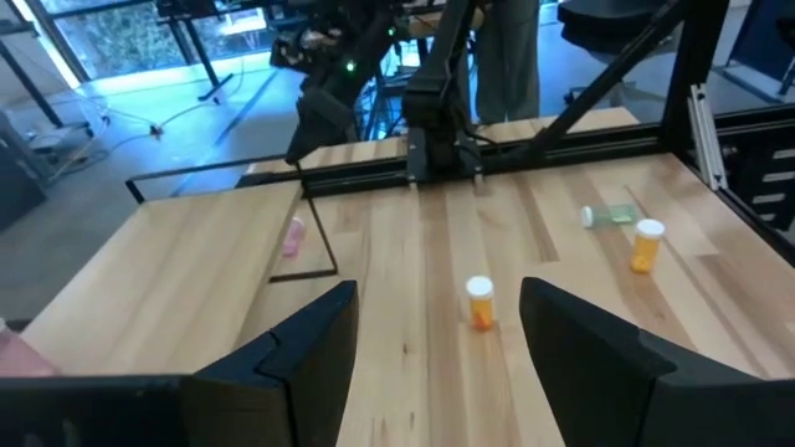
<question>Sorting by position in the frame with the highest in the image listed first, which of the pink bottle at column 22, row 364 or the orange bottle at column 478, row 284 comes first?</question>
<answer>The orange bottle</answer>
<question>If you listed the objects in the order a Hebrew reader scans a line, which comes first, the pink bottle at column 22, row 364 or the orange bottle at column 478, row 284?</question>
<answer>The orange bottle</answer>
